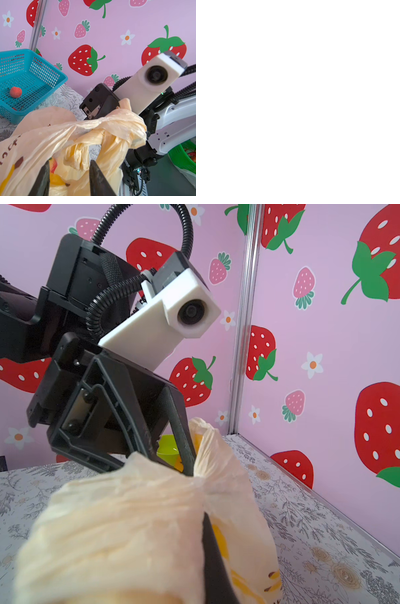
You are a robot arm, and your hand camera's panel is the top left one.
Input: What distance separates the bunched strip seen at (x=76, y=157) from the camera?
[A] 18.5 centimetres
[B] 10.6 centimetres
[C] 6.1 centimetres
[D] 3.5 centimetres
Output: B
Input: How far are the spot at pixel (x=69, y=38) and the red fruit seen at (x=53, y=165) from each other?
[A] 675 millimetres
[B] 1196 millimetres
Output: A
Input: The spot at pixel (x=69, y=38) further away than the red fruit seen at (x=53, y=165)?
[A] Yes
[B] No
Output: A
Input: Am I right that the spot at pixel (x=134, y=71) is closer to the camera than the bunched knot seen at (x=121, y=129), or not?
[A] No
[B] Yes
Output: A
